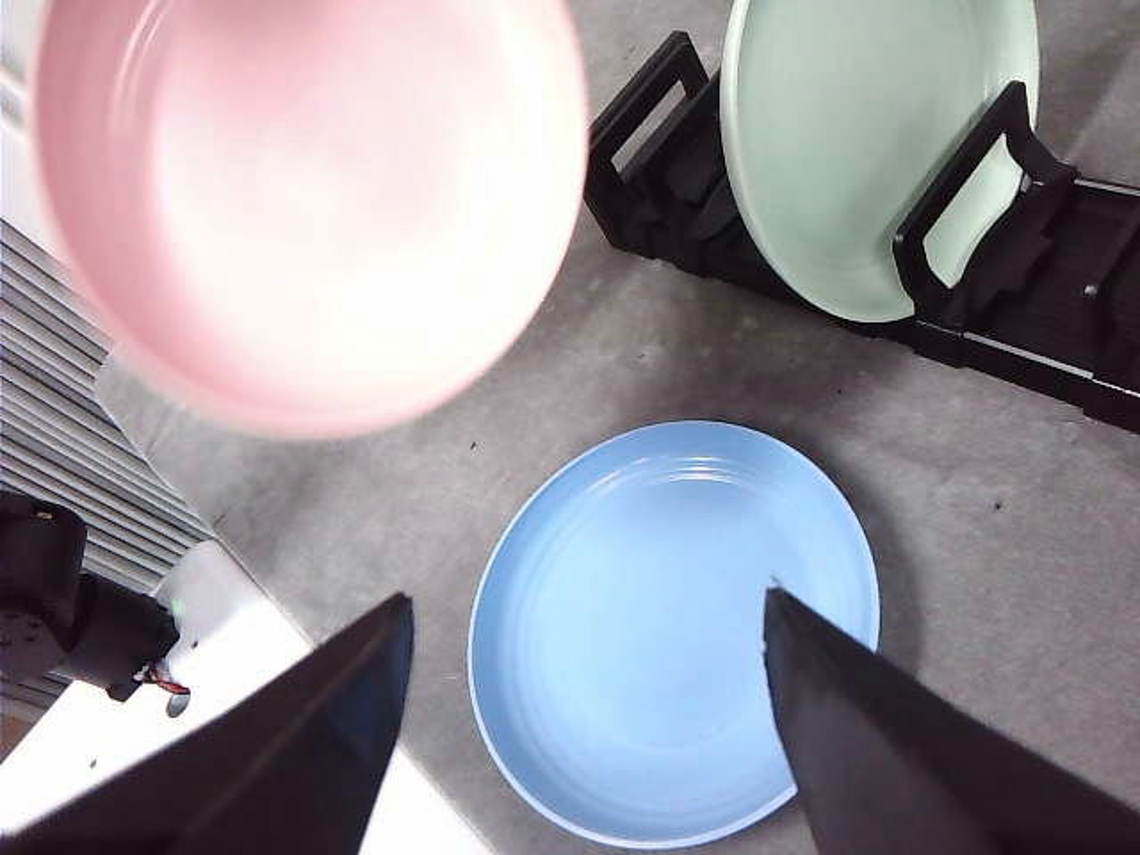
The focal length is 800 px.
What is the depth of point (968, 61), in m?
0.40
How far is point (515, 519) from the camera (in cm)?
42.8
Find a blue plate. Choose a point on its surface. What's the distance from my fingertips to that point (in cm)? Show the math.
Where the fingertips would meet: pixel (590, 617), depth: about 12.3 cm
Blue plate: pixel (668, 624), depth: about 38.2 cm
Ahead = object depth - fingertip depth = 38.2 - 12.3 = 25.9 cm
Right of the fingertips: about 3.9 cm
Down from the fingertips: about 6.5 cm
Distance = sqrt(ahead^2 + right^2 + down^2) = sqrt(25.9^2 + 3.9^2 + 6.5^2) = 27.0 cm
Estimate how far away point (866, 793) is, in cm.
8.5
